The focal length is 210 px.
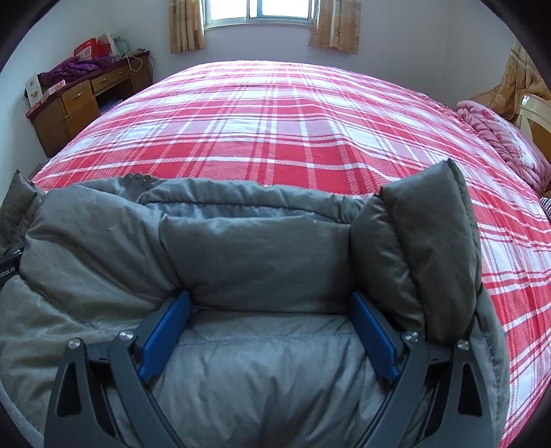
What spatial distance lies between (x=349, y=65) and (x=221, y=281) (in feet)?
6.986

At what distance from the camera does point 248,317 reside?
0.339ft

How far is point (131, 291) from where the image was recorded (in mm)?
99

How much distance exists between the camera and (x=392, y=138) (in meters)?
0.267

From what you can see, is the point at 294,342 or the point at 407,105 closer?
the point at 294,342

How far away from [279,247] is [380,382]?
8.1 cm

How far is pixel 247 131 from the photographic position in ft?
0.803

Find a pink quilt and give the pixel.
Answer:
(499,138)

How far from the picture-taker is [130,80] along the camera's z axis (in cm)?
121.6

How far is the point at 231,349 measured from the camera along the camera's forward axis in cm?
8.3

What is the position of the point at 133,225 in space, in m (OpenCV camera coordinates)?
(-0.079, -0.005, 0.105)

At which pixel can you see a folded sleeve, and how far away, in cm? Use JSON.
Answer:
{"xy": [424, 248], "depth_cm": 7.9}

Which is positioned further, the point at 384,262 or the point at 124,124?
the point at 124,124

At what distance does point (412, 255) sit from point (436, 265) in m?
0.015

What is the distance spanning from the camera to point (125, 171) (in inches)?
7.71

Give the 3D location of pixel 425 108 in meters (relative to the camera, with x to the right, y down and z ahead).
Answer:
(0.566, -0.458, 0.502)

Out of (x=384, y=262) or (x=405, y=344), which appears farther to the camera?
(x=384, y=262)

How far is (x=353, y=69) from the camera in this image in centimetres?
137.6

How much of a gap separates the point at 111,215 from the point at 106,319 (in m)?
0.062
